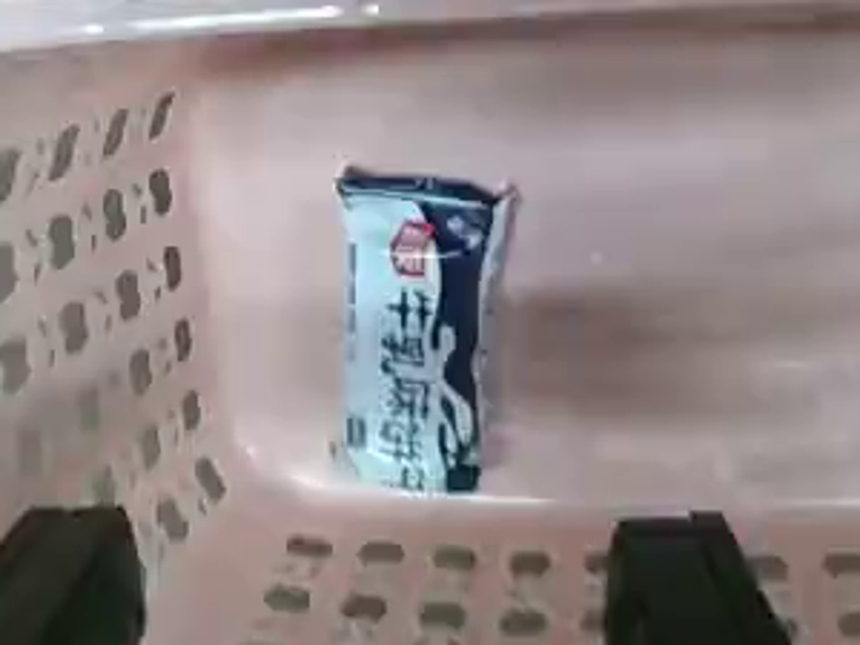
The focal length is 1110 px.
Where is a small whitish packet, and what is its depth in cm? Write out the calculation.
Position in the image: (425, 236)
Opposite edges: (393, 486), (427, 178)
Apparent span = √((427 - 393)² + (486 - 178)²) = 310 px
True span ≈ 8.9 cm
Distance = focal length × true span / apparent span = 1110 × 8.9 / 310 = 31.9 cm
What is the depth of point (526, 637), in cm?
29.5
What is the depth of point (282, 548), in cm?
32.8
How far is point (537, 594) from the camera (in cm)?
31.0
